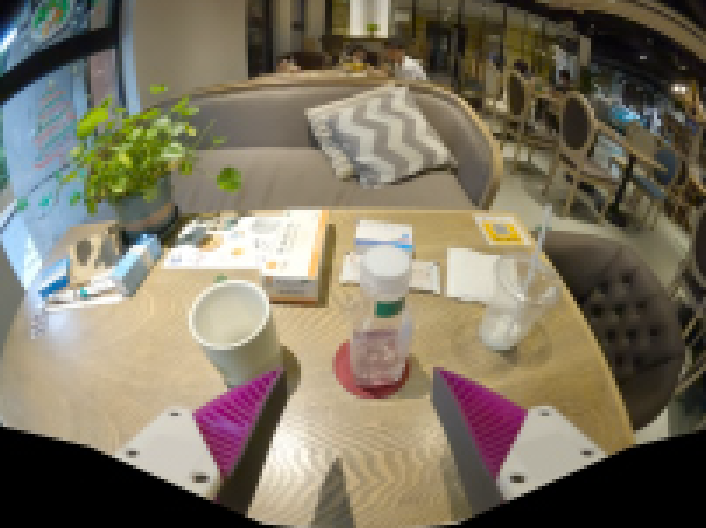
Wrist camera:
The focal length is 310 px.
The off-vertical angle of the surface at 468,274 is 89°.
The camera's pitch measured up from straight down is 47°.
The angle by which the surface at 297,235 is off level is 2°.
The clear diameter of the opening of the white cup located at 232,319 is 78 mm.
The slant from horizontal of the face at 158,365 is 0°.
